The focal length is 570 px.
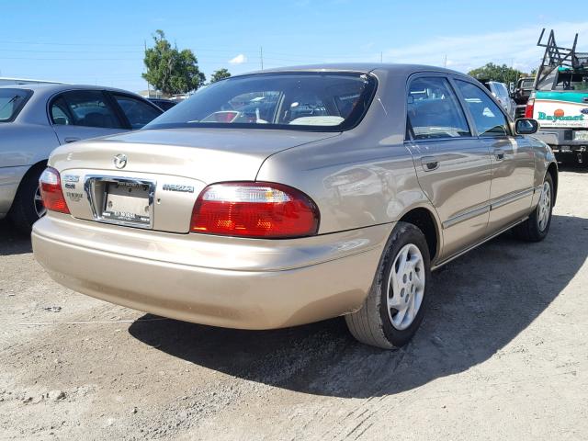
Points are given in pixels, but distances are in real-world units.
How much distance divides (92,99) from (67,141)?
78 cm

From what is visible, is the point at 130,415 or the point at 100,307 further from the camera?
the point at 100,307

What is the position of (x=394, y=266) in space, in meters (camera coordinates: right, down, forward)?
(0.55, 0.25, 3.09)

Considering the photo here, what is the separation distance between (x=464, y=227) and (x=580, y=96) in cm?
785

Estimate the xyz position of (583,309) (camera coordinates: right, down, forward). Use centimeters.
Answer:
(199, 61, 389)

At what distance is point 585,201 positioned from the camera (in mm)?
7883

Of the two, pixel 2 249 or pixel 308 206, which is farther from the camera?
pixel 2 249

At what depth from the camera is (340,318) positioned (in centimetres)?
364

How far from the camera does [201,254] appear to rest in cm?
245

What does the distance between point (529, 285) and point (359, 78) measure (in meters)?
2.21

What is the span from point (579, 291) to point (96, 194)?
3488 millimetres

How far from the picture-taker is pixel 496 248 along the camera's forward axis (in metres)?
5.46

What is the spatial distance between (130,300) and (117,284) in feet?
0.33

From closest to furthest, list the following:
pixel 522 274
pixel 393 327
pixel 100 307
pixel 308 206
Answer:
pixel 308 206
pixel 393 327
pixel 100 307
pixel 522 274

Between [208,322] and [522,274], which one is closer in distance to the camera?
[208,322]

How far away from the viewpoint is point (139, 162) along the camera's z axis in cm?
265

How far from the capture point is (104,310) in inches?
152

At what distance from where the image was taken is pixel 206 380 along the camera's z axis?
2885mm

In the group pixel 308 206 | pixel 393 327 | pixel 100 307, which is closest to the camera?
pixel 308 206

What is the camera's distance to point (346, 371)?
2967 mm

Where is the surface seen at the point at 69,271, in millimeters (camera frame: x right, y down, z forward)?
(-1141, 259, 2881)

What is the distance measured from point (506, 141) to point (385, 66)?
1.56m

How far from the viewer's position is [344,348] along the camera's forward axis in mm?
3234
